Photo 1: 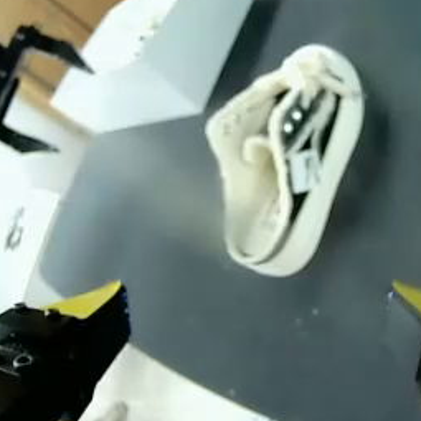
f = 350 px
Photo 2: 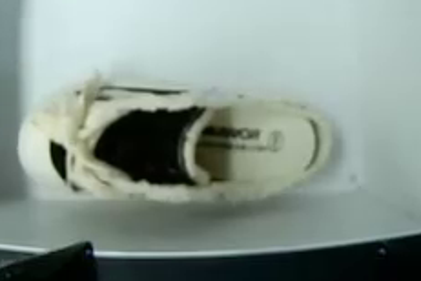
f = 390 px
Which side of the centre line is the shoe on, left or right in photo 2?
left
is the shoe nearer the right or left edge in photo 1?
right
